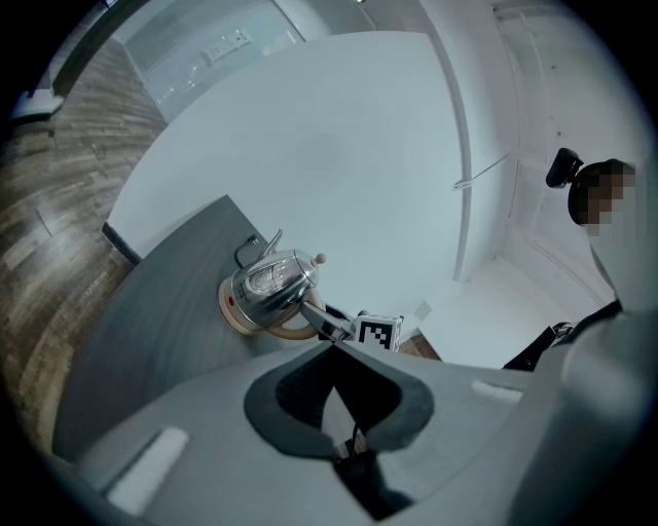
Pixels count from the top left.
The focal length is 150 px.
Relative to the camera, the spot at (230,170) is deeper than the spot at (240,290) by 227 mm.
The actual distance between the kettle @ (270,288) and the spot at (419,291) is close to 1568 mm.
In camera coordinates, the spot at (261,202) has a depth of 622 mm.
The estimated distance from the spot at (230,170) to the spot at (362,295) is 1130 mm.
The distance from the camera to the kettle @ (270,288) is 296 mm.
